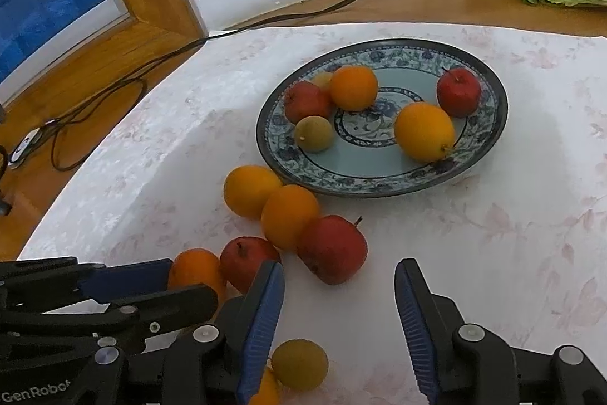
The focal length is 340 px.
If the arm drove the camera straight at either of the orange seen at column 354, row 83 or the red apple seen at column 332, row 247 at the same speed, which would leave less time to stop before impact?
The red apple.
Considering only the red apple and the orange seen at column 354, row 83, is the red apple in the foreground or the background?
The foreground.
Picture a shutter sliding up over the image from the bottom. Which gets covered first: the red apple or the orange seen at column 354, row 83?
The red apple.
